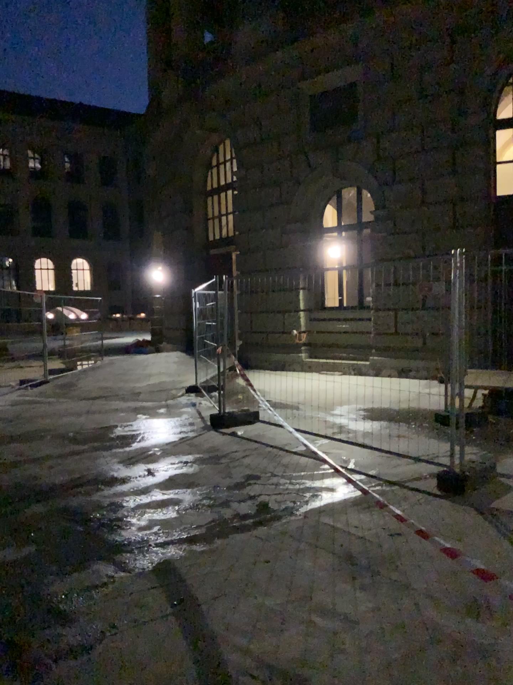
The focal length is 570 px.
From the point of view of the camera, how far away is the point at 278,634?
8.42ft

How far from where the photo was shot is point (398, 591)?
9.64 feet

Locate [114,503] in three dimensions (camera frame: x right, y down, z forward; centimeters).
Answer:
(-107, 128, 434)

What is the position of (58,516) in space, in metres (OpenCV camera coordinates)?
(-1.41, 1.30, 4.08)

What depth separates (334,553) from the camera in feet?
11.2

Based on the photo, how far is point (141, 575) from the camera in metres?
3.16

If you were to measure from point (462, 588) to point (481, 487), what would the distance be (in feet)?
5.68

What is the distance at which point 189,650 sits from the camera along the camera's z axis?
8.10ft

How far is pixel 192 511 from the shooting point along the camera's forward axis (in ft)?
13.7

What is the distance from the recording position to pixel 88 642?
2525 mm

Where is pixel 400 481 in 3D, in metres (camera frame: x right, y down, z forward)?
(1.21, 1.22, 4.75)

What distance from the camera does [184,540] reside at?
144 inches

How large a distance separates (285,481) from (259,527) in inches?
40.0

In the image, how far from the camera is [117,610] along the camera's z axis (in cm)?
279
